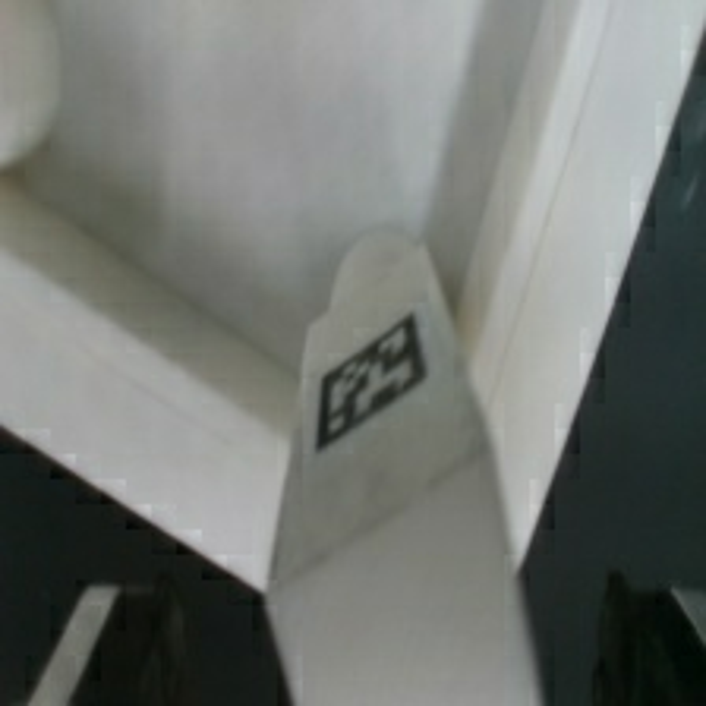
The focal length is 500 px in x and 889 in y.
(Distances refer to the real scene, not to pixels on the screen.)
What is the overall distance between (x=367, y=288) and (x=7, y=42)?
89 mm

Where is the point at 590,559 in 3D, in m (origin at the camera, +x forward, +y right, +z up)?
(0.167, 0.078, -0.040)

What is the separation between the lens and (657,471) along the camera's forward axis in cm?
16.1

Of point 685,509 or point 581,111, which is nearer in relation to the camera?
point 581,111

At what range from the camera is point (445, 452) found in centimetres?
6.4

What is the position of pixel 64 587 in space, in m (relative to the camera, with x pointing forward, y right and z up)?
(0.168, -0.099, -0.045)

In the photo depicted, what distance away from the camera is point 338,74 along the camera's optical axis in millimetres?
136

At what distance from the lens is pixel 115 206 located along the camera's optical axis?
14.1cm

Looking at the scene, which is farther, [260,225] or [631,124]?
[260,225]

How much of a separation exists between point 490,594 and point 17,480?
6.27 inches

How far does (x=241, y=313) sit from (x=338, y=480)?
8.2cm

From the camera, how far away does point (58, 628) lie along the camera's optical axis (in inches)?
6.74

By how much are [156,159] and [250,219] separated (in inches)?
1.07

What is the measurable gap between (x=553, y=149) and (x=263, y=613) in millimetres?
123

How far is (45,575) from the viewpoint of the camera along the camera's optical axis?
16.7 cm

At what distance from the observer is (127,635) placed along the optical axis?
0.230ft

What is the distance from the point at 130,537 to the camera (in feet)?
0.542

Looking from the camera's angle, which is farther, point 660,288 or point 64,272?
point 660,288

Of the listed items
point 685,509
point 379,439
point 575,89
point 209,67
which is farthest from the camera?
point 685,509

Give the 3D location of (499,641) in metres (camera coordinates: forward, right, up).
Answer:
(0.064, 0.018, -0.021)

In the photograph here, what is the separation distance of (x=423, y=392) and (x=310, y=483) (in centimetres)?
1.9

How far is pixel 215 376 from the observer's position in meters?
0.130

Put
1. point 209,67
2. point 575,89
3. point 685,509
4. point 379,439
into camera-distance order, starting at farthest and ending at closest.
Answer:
1. point 685,509
2. point 209,67
3. point 575,89
4. point 379,439
